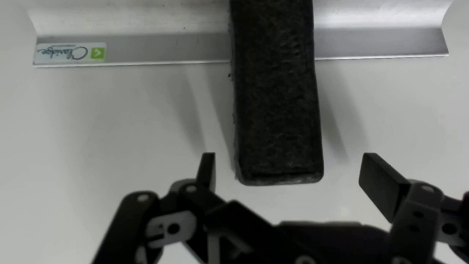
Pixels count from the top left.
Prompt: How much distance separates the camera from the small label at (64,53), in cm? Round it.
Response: around 21 centimetres

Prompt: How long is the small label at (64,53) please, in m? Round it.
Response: around 0.05 metres

